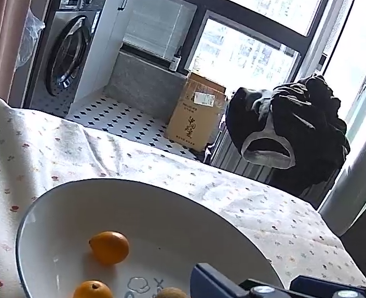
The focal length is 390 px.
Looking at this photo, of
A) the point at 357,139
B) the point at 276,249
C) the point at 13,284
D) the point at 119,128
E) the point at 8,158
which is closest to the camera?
the point at 13,284

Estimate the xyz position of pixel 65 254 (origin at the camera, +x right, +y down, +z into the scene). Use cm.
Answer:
(-8.0, 7.4, 25.3)

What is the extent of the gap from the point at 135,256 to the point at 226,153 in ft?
3.420

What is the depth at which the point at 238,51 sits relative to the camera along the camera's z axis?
2.737m

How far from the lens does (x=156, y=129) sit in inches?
101.60

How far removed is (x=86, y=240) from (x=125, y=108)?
2475 millimetres

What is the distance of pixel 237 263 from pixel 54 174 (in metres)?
0.190

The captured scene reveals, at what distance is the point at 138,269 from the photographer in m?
0.282

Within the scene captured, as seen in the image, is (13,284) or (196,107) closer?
(13,284)

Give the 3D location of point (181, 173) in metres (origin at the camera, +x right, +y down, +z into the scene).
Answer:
(-0.001, 0.029, 0.482)

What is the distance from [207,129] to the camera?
8.060 ft

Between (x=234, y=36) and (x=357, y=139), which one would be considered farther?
(x=234, y=36)

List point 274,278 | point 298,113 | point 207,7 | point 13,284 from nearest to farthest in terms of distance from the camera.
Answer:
point 13,284
point 274,278
point 298,113
point 207,7

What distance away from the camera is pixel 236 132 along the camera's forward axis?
4.130 ft

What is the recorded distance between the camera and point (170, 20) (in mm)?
2713

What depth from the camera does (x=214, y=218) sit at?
33.9 centimetres

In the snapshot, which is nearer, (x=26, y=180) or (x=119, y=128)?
(x=26, y=180)

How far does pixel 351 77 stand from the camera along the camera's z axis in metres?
1.824

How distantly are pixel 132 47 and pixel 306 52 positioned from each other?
1257 mm

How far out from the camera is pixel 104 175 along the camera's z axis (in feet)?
1.286

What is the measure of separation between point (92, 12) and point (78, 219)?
1806 mm

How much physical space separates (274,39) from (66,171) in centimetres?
249.4

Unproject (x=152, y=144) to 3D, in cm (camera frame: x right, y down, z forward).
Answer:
(-18.5, -2.8, 234.5)
